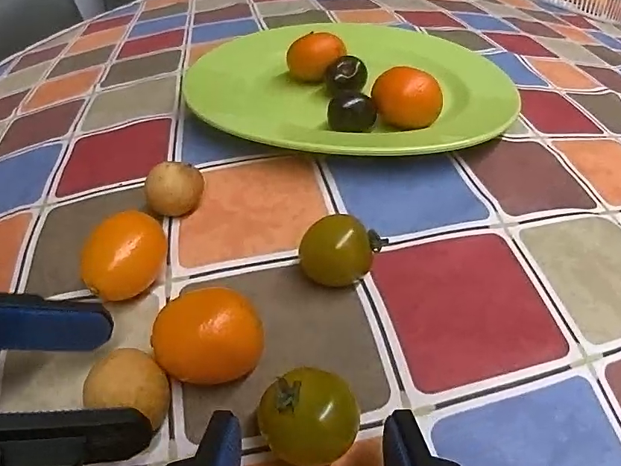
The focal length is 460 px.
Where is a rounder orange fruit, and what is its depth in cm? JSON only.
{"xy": [207, 338], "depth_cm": 13.3}
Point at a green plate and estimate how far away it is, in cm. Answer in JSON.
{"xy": [240, 89], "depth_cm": 27.8}
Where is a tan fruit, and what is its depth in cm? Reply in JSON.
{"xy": [124, 378], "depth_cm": 12.4}
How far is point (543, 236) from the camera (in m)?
0.20
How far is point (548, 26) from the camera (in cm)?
47.5
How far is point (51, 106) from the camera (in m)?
0.31
